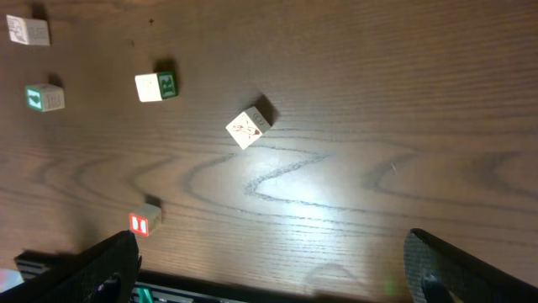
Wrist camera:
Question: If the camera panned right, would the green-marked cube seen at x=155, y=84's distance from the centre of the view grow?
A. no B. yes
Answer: B. yes

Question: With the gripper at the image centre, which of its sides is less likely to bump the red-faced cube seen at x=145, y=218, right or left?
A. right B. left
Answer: A. right

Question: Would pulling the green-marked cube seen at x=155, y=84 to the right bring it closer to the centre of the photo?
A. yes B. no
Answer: A. yes

